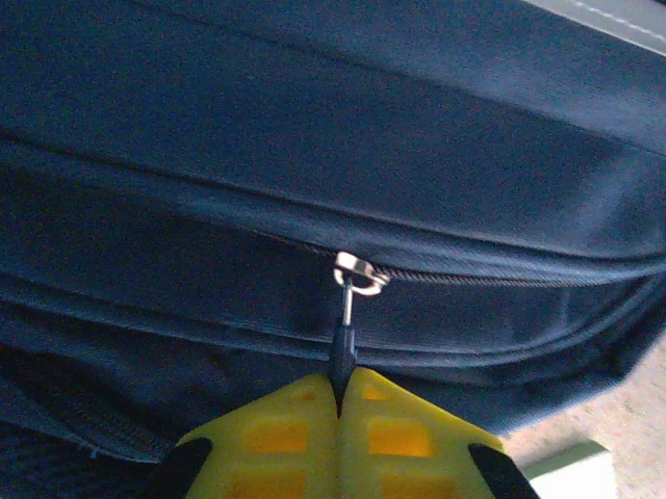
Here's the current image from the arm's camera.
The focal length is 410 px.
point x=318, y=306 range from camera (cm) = 12.5
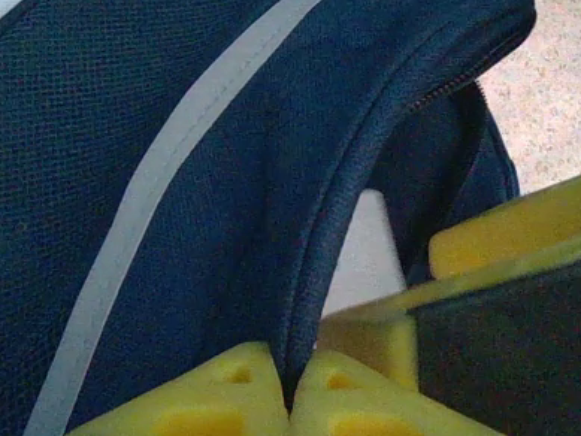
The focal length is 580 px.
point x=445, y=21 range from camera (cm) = 11.0
